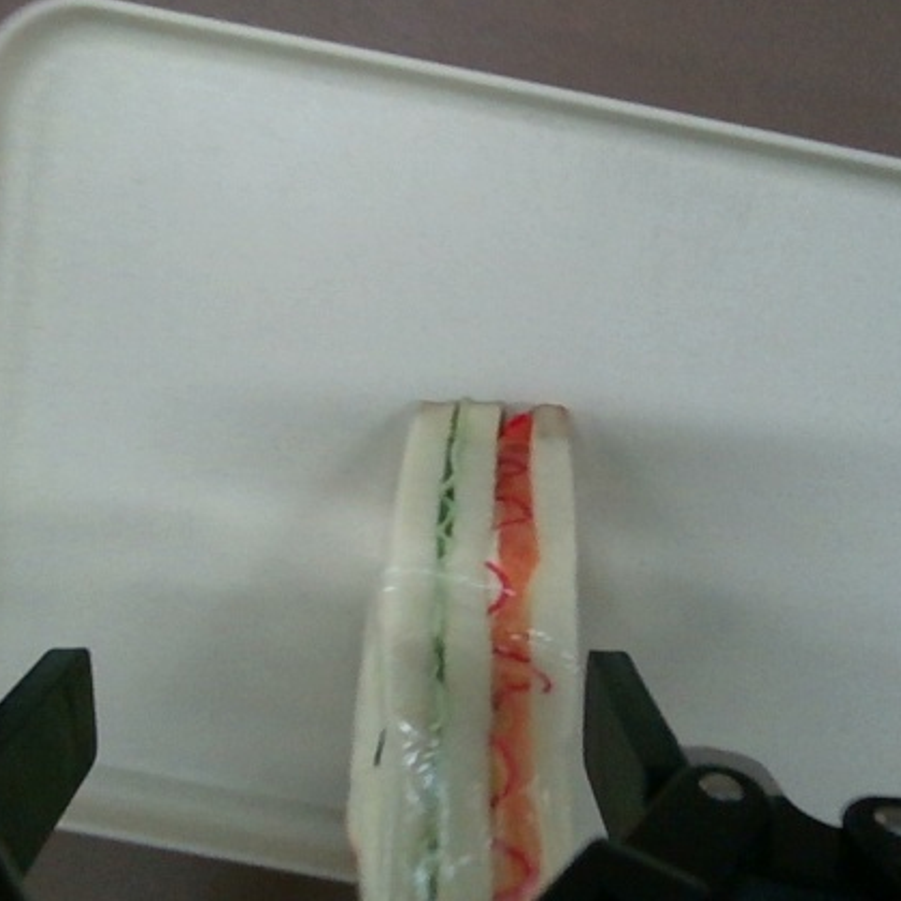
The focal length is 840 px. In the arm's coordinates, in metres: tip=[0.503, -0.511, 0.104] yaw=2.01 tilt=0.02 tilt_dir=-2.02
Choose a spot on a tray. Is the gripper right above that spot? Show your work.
Tray: pixel (190, 345)
Going straight down, the gripper lands at: (373, 509)
Offset right in the image ≈ -0.057 m
Offset up in the image ≈ 0.053 m
Image right, in the arm's axes = (cos(yaw), sin(yaw)) = (cos(2.01), sin(2.01)) = (-0.425, 0.905)
Image up, in the arm's axes = (-sin(yaw), cos(yaw)) = (-0.905, -0.425)
Move = offset right × image right + offset up × image up = -0.057 × (-0.425, 0.905) + 0.053 × (-0.905, -0.425) = (-0.024, -0.074) m
New position = tip + move = (0.503, -0.511) + (-0.024, -0.074) = (0.479, -0.585) m
Distance to move = √((-0.024)² + (-0.074)²) = 0.078 m
Lined up (within 0.02 m)? 0.078 ≥ 0.02, so no
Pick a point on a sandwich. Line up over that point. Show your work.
Sandwich: pixel (472, 663)
Going straight down, the gripper lands at: (373, 509)
Offset right in the image ≈ 0.026 m
Offset up in the image ≈ -0.012 m
Image right, in the arm's axes = (cos(yaw), sin(yaw)) = (cos(2.01), sin(2.01)) = (-0.425, 0.905)
Image up, in the arm's axes = (-sin(yaw), cos(yaw)) = (-0.905, -0.425)
Move = offset right × image right + offset up × image up = 0.026 × (-0.425, 0.905) + (-0.012) × (-0.905, -0.425) = (0.000, 0.029) m
New position = tip + move = (0.503, -0.511) + (0.000, 0.029) = (0.503, -0.482) m
Distance to move = √(0.000² + 0.029²) = 0.029 m
Lined up before moving (within 0.02 m)? 0.029 ≥ 0.02, so no
